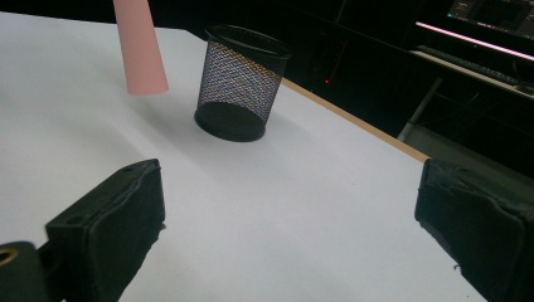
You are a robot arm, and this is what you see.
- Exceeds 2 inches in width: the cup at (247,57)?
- Yes.
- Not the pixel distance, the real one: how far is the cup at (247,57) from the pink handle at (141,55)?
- 3.5 inches.
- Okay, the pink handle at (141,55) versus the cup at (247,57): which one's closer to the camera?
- The pink handle.
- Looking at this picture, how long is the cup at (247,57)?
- 5.0 inches.
